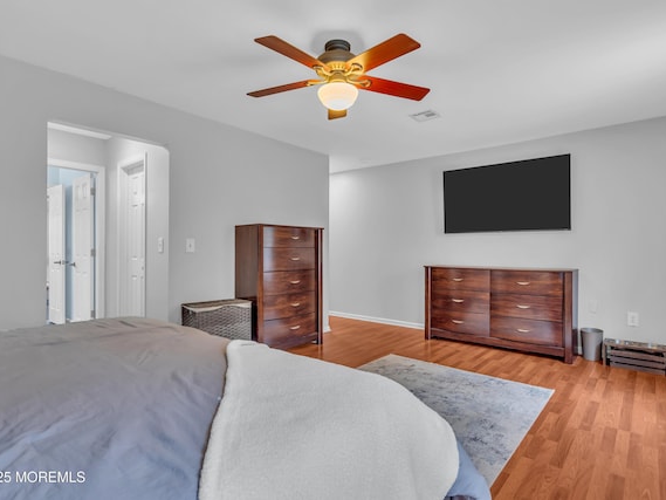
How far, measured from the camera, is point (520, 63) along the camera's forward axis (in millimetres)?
2391

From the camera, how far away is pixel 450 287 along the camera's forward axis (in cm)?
420

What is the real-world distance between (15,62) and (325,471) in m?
3.08

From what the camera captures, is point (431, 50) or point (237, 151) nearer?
point (431, 50)

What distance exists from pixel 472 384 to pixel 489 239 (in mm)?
2049

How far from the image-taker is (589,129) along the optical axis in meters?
3.67

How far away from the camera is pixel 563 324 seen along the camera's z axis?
3450 millimetres

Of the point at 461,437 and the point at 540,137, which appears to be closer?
the point at 461,437

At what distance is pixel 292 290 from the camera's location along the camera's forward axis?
12.6ft

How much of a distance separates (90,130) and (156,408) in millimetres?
2673

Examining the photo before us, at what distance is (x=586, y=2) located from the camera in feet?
5.89

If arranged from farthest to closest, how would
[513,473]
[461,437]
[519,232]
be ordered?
[519,232]
[461,437]
[513,473]

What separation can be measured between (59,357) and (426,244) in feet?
13.8

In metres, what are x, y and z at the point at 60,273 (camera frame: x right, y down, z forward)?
(-3.27, 0.28, 4.66)

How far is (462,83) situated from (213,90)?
1833 mm

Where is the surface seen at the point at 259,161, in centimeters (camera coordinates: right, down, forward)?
(-76, -92, 398)

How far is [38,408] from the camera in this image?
35.6 inches

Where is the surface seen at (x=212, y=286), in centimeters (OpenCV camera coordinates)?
(-112, 34, 356)

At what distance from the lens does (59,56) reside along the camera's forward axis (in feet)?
7.95

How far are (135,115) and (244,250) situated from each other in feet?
4.66

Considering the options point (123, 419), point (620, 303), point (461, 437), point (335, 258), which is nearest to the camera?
point (123, 419)

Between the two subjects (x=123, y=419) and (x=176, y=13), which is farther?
(x=176, y=13)

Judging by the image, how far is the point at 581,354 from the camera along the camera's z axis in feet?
12.1
